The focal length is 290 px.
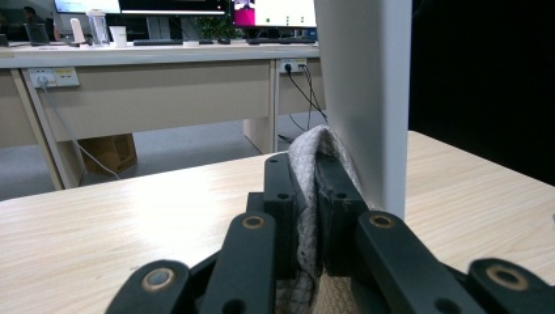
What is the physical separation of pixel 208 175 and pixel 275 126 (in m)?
1.410

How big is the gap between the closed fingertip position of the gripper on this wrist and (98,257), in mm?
300

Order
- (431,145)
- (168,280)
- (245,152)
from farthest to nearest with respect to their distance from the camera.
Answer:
(245,152) > (431,145) > (168,280)

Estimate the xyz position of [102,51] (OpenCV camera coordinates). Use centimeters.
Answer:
(-80.9, -49.3, 130.7)

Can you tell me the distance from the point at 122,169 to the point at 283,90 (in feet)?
3.744

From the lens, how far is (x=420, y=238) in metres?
0.344

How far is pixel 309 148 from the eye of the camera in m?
0.105

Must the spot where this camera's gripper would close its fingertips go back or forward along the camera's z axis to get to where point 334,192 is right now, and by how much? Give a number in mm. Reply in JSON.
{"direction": "back", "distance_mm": 34}

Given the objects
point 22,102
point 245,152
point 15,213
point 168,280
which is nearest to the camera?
point 168,280

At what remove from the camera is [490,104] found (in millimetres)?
1105

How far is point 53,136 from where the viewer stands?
4.510 feet

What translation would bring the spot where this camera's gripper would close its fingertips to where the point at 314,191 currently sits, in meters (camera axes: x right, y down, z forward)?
(0.003, 0.003, -0.022)

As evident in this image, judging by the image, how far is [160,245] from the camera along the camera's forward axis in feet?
1.070

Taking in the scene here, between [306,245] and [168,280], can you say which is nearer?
[168,280]

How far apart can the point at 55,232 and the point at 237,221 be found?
38.5 cm

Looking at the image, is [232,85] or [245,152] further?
[245,152]

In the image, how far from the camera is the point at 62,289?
27.0 centimetres

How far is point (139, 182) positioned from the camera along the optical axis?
45.3 centimetres

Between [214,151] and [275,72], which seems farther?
[214,151]

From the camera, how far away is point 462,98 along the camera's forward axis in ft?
3.961

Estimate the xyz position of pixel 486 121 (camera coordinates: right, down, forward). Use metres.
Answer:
(0.838, -0.148, 1.128)

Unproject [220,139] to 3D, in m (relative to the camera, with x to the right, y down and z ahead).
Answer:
(-0.463, -0.151, 2.328)

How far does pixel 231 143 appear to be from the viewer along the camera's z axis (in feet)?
7.413

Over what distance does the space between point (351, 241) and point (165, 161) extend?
2040mm

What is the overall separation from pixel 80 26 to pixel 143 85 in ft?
1.814

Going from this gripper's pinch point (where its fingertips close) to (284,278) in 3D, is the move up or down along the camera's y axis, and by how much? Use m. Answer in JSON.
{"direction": "down", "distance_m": 0.027}

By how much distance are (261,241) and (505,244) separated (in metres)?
0.400
